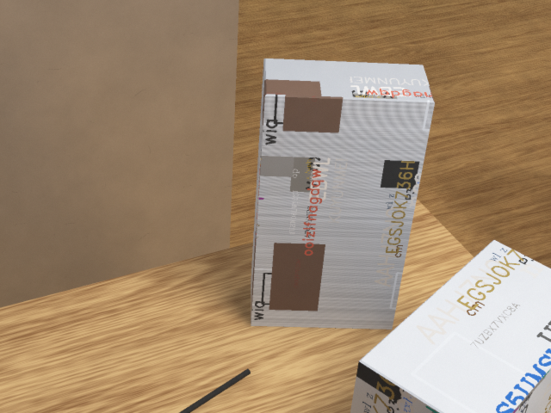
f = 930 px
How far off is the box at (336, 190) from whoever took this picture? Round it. Its depth is about 20in.
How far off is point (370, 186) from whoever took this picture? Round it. Its depth is about 20in.
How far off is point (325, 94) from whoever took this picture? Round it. Its depth is about 19in.
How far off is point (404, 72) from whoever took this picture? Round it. Its depth is about 20in.
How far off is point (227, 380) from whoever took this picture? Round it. Its depth is about 21in.
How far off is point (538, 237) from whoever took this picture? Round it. Its depth is about 72in.
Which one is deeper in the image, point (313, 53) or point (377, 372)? point (313, 53)
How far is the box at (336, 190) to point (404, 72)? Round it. Close to 3in.
